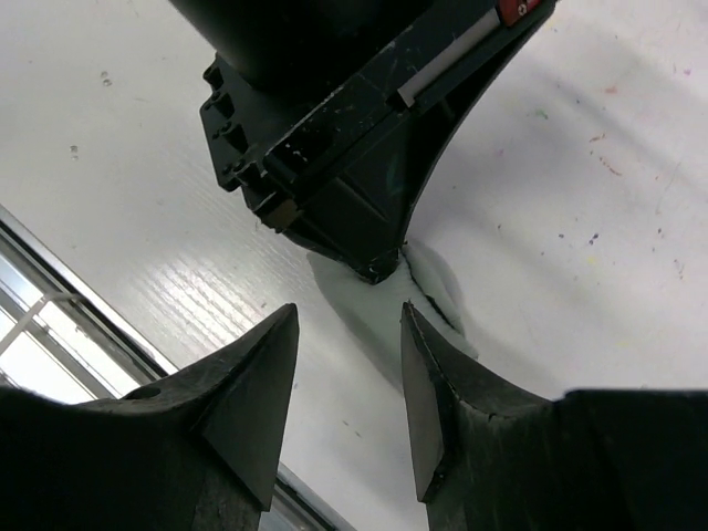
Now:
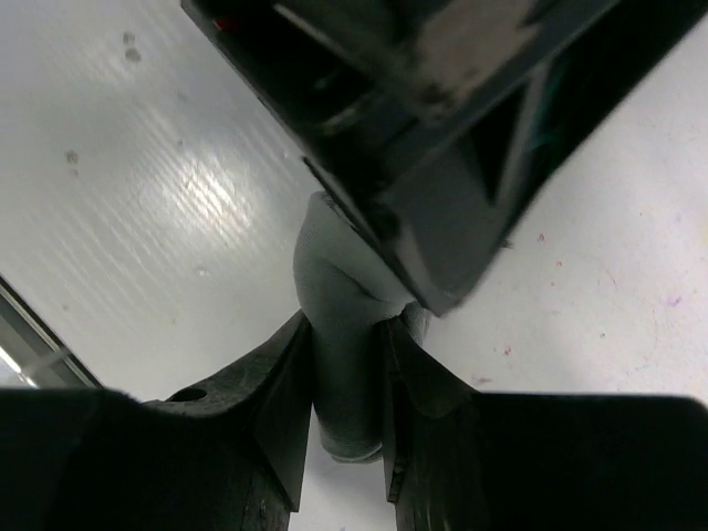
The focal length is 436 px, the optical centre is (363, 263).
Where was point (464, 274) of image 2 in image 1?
moved
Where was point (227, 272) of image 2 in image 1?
[178, 199]
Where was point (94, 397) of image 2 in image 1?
on the gripper
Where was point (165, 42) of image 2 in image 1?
[125, 72]
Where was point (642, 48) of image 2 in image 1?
moved
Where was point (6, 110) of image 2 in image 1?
[34, 130]
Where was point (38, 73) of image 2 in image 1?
[52, 105]
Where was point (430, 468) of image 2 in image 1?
on the gripper
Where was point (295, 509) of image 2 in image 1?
on the gripper
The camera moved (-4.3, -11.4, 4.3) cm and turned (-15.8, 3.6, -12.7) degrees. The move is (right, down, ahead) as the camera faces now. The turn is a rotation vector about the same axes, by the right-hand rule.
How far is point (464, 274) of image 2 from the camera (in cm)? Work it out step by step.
Same point in image 1: it moved, so can't triangulate
Depth: about 10.1 cm
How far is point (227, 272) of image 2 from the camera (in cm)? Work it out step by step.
Same point in image 1: (178, 199)
Lens distortion: small
Without the rotation = (178, 199) rotated by (15.8, -3.6, 12.7) degrees = (160, 15)
Disparity in y = 15 - 272 = -257 px
Pixels from centre = 15 - 263 = -248 px
Depth = (focal length * move down - pixels from centre * move ahead) / disparity = (436 * (-11.4) - (-248) * 4.3) / (-257) = (-4970.4 - (-1066.4)) / (-257) = -3904 / (-257) = 15.2 cm
